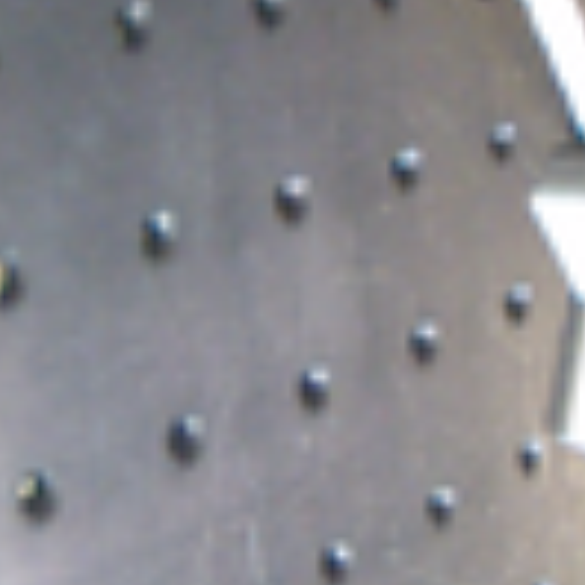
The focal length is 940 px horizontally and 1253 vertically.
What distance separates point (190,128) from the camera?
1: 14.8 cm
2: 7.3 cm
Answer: 1
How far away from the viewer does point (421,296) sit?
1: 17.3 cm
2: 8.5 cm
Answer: 1
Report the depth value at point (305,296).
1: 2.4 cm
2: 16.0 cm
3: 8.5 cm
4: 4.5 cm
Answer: 2
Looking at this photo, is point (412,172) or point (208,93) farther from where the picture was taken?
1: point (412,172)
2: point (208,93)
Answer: 1
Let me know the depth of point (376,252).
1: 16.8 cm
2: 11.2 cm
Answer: 1
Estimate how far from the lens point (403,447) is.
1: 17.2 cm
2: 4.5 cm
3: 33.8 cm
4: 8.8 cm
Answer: 1
